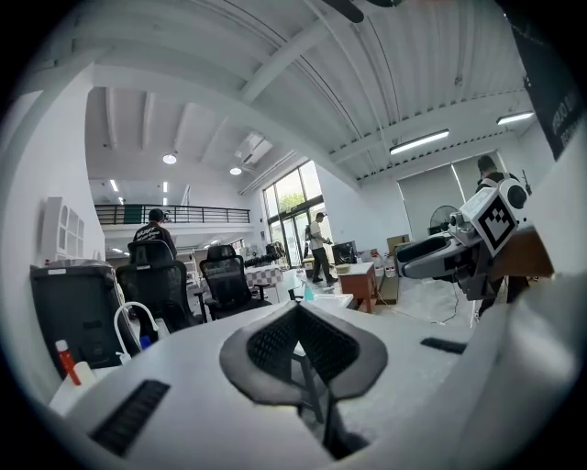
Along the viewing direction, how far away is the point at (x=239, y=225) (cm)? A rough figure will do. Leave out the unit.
714
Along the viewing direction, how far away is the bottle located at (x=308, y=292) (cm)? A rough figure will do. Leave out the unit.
116
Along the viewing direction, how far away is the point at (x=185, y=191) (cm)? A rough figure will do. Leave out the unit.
548
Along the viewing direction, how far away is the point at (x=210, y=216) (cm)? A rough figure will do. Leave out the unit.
615
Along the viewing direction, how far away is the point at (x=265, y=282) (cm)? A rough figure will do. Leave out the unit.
190
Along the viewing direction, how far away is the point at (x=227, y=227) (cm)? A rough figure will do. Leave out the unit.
666
